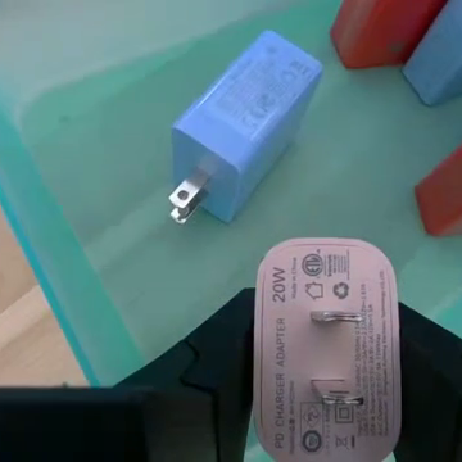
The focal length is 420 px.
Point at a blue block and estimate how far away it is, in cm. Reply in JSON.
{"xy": [243, 118], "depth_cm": 13.2}
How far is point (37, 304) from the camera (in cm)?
14.8
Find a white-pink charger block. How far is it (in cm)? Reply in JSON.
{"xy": [326, 344], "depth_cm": 7.8}
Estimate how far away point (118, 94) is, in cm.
18.0
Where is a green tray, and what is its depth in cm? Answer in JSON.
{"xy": [37, 167], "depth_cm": 16.2}
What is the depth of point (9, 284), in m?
0.148
